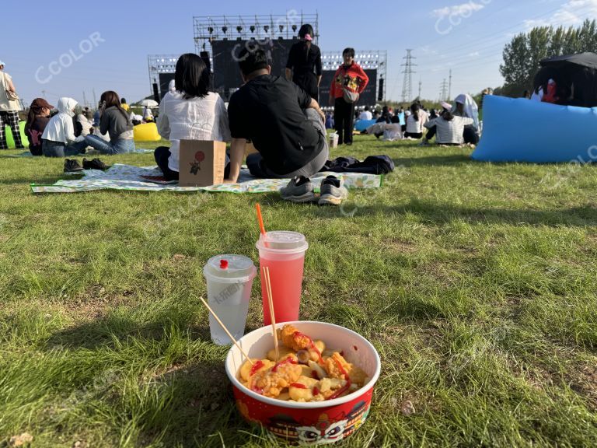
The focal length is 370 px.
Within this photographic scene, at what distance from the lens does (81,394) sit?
1.02 m

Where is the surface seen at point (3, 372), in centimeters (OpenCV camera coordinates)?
(-84, 42, 104)

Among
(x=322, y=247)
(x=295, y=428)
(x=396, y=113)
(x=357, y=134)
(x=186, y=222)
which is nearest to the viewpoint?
(x=295, y=428)

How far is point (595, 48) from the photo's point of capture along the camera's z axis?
40.6 meters

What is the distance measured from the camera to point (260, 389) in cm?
91

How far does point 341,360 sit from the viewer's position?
3.35 feet

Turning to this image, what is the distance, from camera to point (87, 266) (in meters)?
1.84

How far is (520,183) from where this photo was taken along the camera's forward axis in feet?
12.4

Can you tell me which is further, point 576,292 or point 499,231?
point 499,231

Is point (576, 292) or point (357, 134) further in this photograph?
point (357, 134)

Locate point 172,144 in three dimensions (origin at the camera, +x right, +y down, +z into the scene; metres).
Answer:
(-1.32, -0.83, 3.84)

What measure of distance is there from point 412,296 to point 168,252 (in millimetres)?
1302

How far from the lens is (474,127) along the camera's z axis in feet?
25.6

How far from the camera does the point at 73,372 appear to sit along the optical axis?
3.57ft

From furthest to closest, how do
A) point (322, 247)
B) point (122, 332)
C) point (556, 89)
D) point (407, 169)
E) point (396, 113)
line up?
1. point (396, 113)
2. point (556, 89)
3. point (407, 169)
4. point (322, 247)
5. point (122, 332)

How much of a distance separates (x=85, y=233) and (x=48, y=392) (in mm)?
1578

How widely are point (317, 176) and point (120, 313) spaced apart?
287cm

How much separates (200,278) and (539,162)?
5243 mm

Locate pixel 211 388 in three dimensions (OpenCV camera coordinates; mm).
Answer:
(-254, 477, 1068)

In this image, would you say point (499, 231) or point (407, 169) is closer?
point (499, 231)

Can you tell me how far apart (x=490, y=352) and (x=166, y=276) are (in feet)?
4.57

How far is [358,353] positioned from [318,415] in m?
0.30

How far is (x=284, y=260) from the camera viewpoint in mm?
1256
